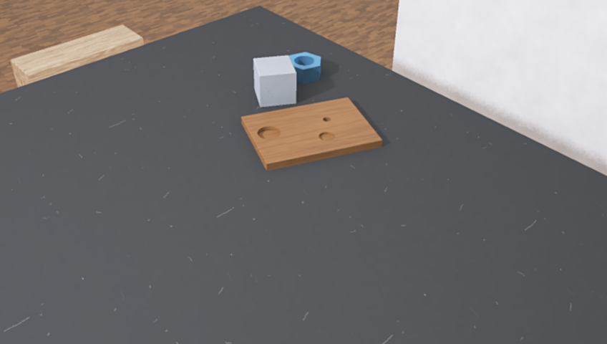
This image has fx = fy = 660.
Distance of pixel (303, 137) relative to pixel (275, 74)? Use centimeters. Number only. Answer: 8.9
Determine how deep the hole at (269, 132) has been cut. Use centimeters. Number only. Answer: 0.5
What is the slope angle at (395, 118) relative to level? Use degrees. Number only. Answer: 0
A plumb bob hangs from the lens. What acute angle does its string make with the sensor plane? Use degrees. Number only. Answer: 37
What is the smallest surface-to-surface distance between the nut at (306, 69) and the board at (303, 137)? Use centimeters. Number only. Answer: 5.7
